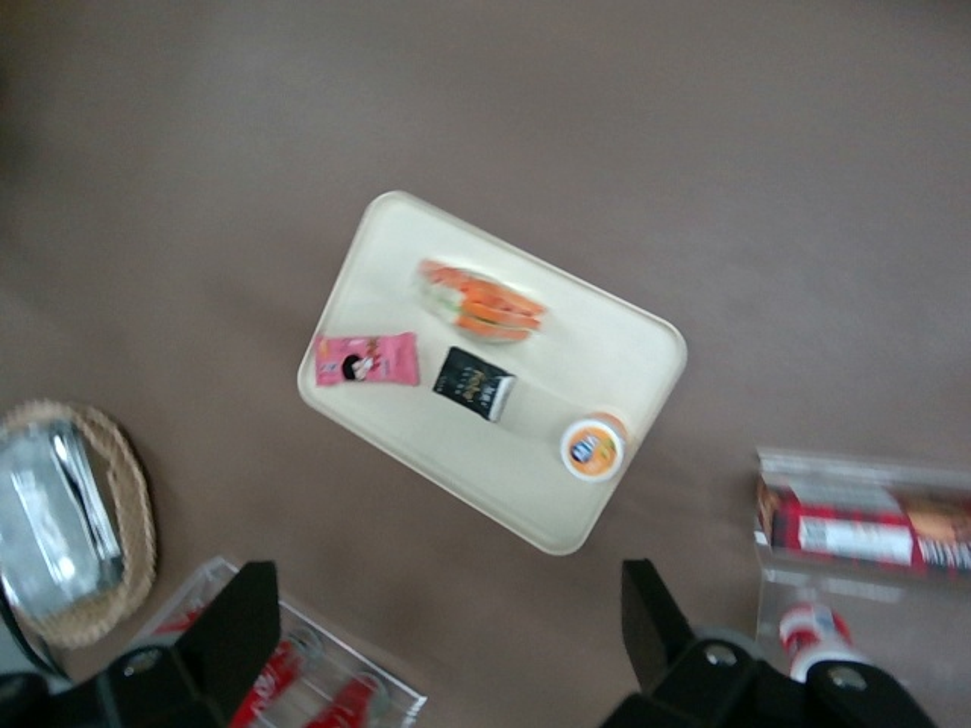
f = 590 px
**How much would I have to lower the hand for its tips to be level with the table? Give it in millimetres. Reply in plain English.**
The fingertips are 459 mm off the table.

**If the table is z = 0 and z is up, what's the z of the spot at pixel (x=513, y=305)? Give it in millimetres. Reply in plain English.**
The spot at pixel (x=513, y=305) is 26 mm above the table.

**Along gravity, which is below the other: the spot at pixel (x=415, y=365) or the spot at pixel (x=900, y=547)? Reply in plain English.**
Of the spot at pixel (x=415, y=365) and the spot at pixel (x=900, y=547), the spot at pixel (x=415, y=365) is lower.

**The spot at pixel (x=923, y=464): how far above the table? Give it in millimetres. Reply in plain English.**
Relative to the table, the height of the spot at pixel (x=923, y=464) is 0 mm.

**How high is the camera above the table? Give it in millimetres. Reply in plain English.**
The camera is 602 mm above the table.

